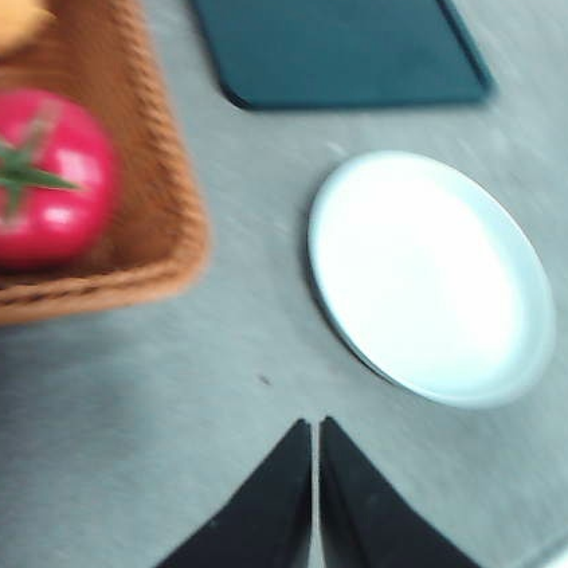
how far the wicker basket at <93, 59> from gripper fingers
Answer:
around 0.302 metres
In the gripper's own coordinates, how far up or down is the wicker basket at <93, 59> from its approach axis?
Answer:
0.071 metres up
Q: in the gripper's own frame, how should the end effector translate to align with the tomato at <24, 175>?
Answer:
0.120 metres to the left; 0.027 metres up
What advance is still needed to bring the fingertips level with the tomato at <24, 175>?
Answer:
around 0.145 metres
